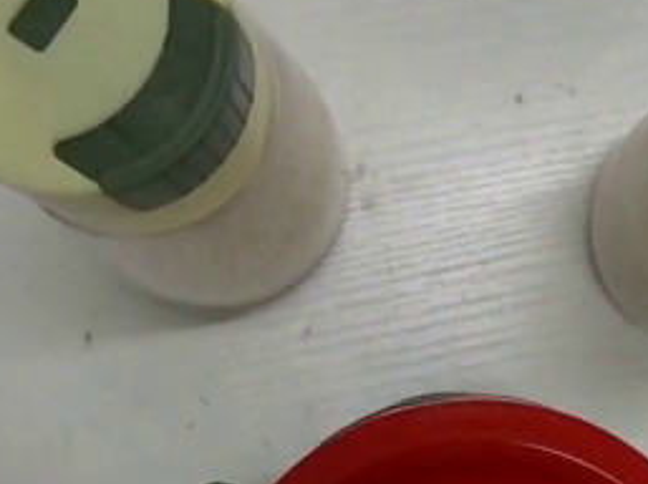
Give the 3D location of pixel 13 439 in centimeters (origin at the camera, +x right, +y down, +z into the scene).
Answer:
(-7.4, 4.9, 25.3)

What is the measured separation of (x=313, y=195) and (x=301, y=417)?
0.200 ft

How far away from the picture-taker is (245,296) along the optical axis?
23.8cm

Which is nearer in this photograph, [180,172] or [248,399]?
[180,172]

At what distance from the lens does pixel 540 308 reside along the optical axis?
0.807ft

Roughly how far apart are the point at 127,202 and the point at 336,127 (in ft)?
0.353

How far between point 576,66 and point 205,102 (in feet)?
0.437

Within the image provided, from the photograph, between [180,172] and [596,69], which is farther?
[596,69]

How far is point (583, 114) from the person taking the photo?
0.827ft

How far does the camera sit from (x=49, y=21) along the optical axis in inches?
6.02

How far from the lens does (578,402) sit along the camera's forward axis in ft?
0.792

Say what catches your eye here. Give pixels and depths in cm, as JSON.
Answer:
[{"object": "yellow-green-capped shaker", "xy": [74, 39], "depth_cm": 15.2}]

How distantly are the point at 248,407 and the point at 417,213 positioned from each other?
0.209 ft

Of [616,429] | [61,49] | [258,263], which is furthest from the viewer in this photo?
[616,429]

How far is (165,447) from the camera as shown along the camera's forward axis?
0.249 meters

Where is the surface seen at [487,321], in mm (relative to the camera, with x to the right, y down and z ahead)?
(41, 20, 247)

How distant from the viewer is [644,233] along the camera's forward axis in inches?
8.04

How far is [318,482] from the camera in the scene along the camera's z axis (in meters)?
0.108
